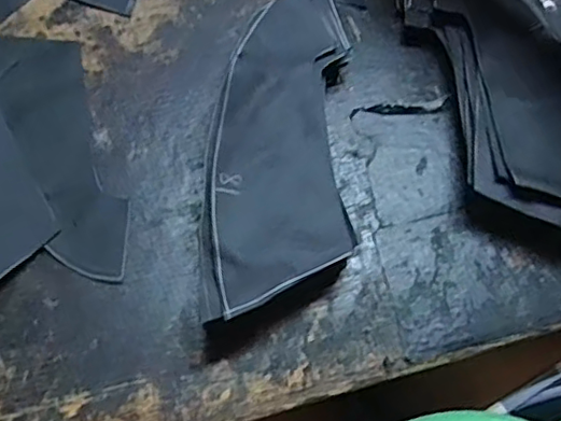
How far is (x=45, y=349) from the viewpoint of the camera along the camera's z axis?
12.97 inches

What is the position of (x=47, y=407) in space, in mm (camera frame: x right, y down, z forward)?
(-120, 102, 318)

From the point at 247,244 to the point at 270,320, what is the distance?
50 millimetres

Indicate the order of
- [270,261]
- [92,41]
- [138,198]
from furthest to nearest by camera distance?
[92,41] → [138,198] → [270,261]

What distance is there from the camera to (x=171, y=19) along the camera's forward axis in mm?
408

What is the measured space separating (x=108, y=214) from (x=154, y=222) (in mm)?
27

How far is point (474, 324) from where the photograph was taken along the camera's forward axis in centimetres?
34.6

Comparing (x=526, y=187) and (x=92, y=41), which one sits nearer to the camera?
(x=526, y=187)

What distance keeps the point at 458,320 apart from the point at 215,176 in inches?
6.10

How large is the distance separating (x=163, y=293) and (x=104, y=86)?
13.9 centimetres

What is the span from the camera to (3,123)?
36.7 centimetres

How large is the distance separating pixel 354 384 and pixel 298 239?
8.3cm

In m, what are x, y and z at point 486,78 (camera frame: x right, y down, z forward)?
(0.120, -0.077, 0.365)

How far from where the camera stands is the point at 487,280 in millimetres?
355

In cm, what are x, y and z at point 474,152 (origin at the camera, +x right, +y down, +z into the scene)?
(11.0, -3.3, 35.5)

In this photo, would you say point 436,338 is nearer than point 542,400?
Yes

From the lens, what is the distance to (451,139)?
0.387m

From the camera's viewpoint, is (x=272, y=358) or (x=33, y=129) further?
(x=33, y=129)

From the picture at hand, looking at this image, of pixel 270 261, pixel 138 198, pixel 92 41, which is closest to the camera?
pixel 270 261

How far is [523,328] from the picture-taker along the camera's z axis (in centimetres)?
34.7

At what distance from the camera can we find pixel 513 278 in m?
0.356

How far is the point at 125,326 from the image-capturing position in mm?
336

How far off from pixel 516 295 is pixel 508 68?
0.131 meters
